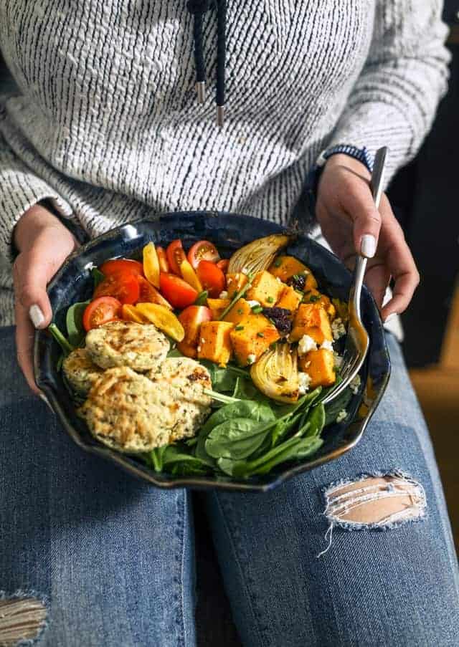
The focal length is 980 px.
Quick one: the roasted fennel wedge at (257, 253) or the golden brown patty at (129, 411), which is farther out from the camera? Answer: roasted fennel wedge
Need depth of the roasted butternut squash cube at (252, 338) from the camera. Answer in metres. Digits only. Answer: 0.714
In this picture, how far from the camera is the metal fork at (355, 292)? Answer in metres. Digits only. Answer: 0.729
What's the z-distance of the surface at (269, 335) from the camera? Answer in metres. Digits only. Answer: 0.721
How far does the dark blue ceramic bowl at (226, 243) lie from the point of view of this shot? Answer in metres. Digits only. Answer: 0.786
What's the distance from my viewpoint to the cherry tomato half at (192, 327)? Answer in metres. Digits only. Answer: 0.726
